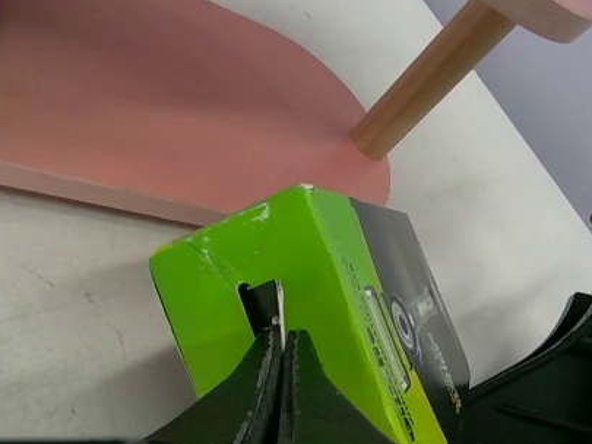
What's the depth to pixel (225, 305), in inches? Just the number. 5.9
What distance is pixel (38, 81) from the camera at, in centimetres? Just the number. 27.8
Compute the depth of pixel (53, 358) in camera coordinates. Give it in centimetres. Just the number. 23.6
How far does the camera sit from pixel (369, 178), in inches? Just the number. 15.3
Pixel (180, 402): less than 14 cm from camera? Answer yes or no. no
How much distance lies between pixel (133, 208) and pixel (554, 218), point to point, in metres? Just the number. 0.473
